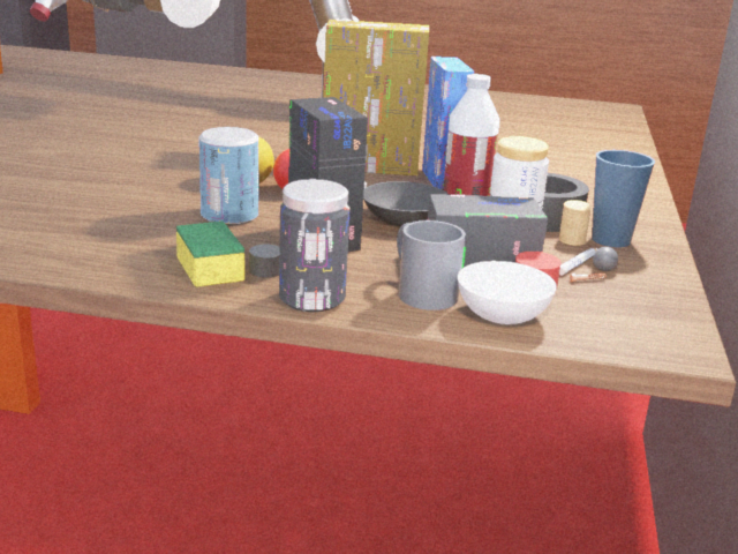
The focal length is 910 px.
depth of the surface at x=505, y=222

3.4 ft

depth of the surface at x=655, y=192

4.5 ft

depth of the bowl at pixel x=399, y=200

4.1 ft

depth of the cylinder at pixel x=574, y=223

3.7 ft

